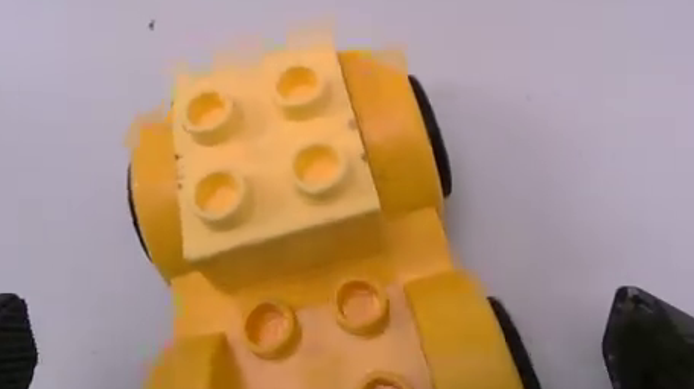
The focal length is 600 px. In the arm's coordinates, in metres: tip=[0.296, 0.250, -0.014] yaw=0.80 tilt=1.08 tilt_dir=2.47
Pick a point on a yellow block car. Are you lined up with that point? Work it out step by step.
Yellow block car: pixel (282, 227)
Going straight down, the gripper lands at: (318, 327)
Gap right in the picture ≈ -0.003 m
Gap up in the picture ≈ 0.011 m
Picture right, in the arm's axes = (cos(yaw), sin(yaw)) = (cos(0.80), sin(0.80)) = (0.697, 0.717)
Picture up, in the arm's axes = (-sin(yaw), cos(yaw)) = (-0.717, 0.697)
Move = gap right × picture right + gap up × picture up = -0.003 × (0.697, 0.717) + 0.011 × (-0.717, 0.697) = (-0.010, 0.006) m
New position = tip + move = (0.296, 0.250) + (-0.010, 0.006) = (0.286, 0.256) m
Distance to move = √((-0.010)² + 0.006²) = 0.012 m
Lined up (within 0.02 m)? 0.012 < 0.02, so yes
